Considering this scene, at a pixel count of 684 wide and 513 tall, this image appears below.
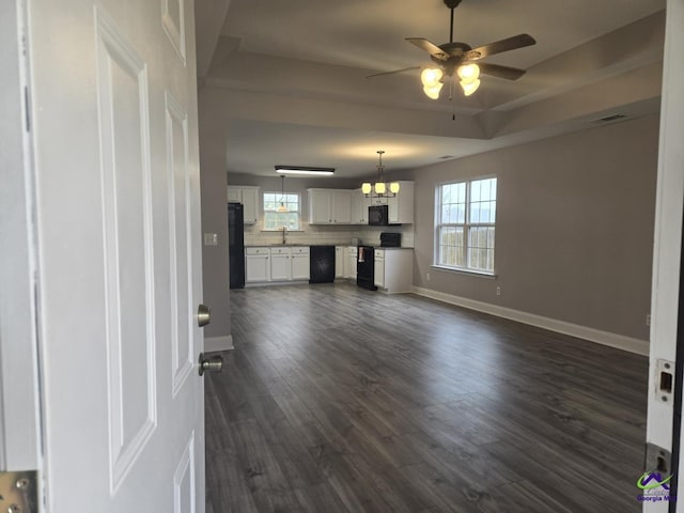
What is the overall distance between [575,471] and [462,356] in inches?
79.2

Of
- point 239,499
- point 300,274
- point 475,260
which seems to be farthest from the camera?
point 300,274

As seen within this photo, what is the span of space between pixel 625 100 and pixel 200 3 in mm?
3757

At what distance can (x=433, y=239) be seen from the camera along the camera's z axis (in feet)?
25.2

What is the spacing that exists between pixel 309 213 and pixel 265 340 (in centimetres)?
539

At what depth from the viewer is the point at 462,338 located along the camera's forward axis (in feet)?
16.2

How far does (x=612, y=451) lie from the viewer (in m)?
2.44

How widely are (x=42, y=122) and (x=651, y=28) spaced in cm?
437

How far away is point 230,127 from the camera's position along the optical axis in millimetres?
4820

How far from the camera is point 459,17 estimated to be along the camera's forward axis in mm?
3275

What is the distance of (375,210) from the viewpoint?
876cm

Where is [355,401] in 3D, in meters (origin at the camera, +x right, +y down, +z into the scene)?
(0.10, 1.10, 3.15)

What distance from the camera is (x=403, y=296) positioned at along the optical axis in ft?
25.8

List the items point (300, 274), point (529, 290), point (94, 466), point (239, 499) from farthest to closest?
point (300, 274) > point (529, 290) > point (239, 499) > point (94, 466)

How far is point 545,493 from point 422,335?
3.02m

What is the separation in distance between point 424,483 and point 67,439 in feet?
7.00

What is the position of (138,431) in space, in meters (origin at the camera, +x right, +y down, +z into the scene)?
(-0.29, 0.25, 0.60)

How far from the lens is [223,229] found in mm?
4391

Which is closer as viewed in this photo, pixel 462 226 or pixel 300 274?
pixel 462 226

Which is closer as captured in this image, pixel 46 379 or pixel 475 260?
pixel 46 379

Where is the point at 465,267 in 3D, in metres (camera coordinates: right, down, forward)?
(2.09, 0.19, 7.00)

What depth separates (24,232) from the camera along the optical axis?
33cm

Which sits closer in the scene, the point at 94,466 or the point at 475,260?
the point at 94,466
